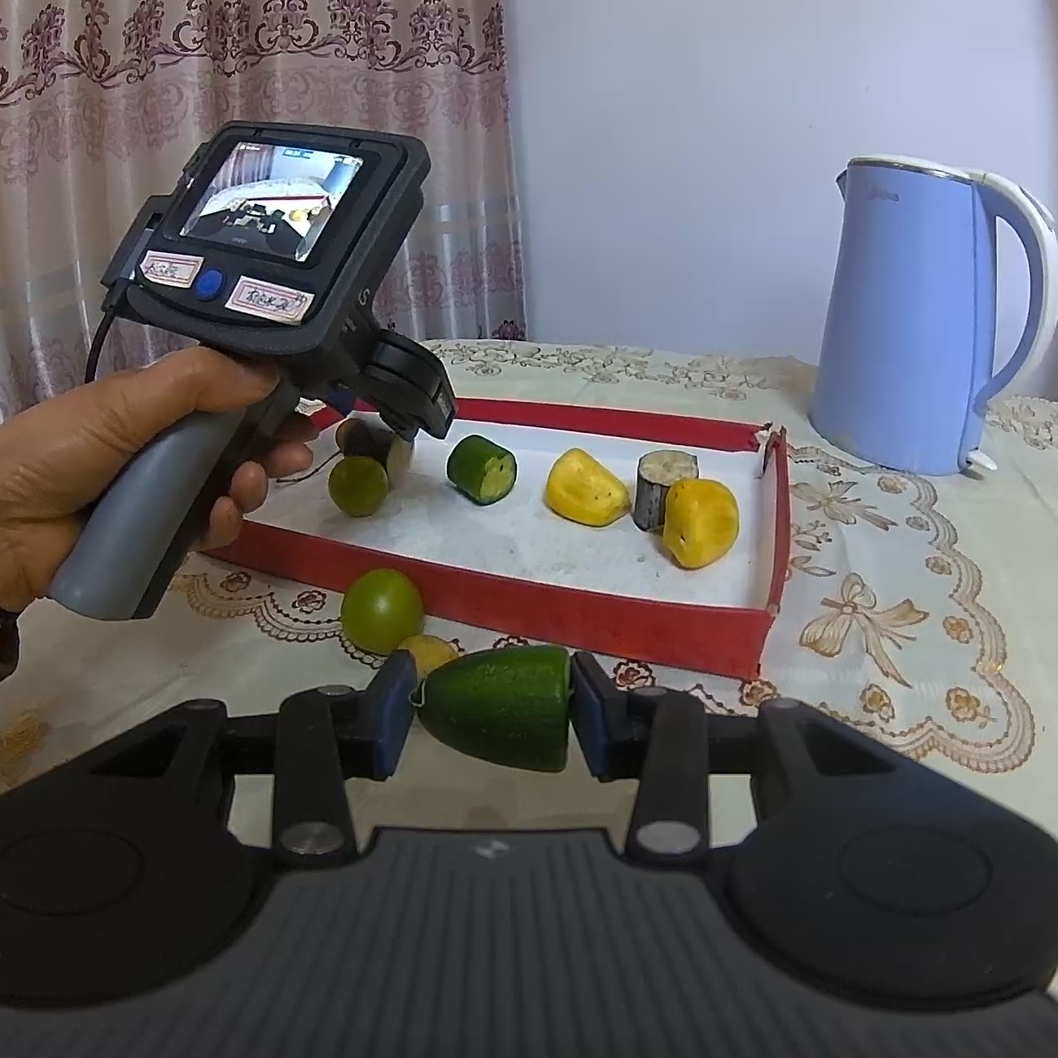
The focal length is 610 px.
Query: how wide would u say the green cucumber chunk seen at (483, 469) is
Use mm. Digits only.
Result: 41
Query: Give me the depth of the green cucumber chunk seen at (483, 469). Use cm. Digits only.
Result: 33.9
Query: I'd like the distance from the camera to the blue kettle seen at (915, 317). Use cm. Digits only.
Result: 33.2
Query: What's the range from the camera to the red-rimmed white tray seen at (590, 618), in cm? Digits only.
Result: 23.3
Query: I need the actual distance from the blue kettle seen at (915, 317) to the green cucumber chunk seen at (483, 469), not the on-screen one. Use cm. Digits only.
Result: 32.2
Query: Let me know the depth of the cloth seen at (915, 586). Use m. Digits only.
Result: 0.259
